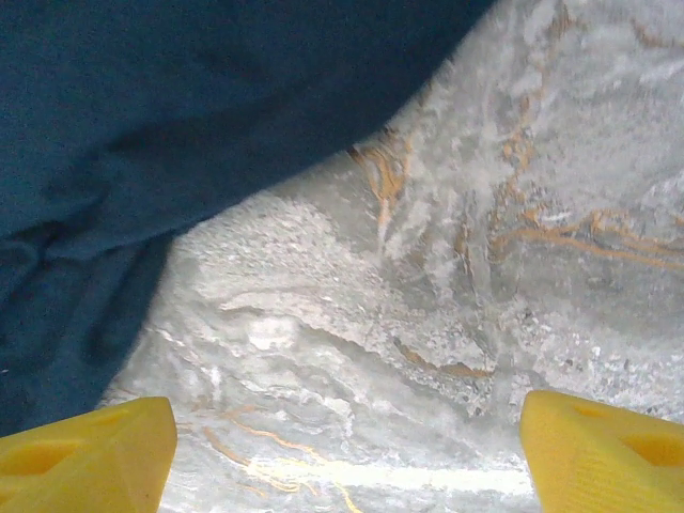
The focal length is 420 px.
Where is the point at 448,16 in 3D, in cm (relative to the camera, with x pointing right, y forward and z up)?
(3.8, 15.0, 8.7)

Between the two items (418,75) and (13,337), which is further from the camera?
(13,337)

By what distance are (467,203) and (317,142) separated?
0.207ft

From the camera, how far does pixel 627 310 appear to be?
0.482 ft

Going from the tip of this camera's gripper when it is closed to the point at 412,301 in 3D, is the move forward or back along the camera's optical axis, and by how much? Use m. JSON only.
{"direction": "forward", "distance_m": 0.075}

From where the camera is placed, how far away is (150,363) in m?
0.205

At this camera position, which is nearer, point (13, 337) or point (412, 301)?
point (412, 301)

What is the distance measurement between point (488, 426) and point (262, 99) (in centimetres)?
15.6

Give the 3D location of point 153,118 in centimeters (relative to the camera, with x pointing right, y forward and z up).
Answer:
(-7.6, 16.5, 5.5)

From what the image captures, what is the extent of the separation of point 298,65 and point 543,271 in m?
0.119

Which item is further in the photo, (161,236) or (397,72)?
(161,236)

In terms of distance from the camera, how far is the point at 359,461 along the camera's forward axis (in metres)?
0.179

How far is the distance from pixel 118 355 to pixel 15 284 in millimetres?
64

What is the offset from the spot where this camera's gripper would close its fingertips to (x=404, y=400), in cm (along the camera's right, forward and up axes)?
(2.4, 7.8, -2.4)

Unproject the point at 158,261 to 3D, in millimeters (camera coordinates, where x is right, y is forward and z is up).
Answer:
(-87, 195, -2)

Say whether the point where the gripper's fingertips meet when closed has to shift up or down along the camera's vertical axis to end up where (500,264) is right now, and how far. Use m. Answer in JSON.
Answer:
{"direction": "up", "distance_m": 0.033}

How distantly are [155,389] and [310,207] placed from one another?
12.0cm

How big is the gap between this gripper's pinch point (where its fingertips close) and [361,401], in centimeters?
8.7

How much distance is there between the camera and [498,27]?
0.500 feet

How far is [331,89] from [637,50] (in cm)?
10.6

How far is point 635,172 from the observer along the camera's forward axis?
144 millimetres

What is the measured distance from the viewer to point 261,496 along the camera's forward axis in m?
0.193

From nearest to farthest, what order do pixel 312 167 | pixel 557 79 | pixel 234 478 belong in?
pixel 557 79, pixel 312 167, pixel 234 478

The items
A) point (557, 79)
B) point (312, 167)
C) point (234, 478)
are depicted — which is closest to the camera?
point (557, 79)

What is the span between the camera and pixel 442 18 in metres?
0.150

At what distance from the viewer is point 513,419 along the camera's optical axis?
0.160m

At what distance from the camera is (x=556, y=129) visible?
0.150 metres
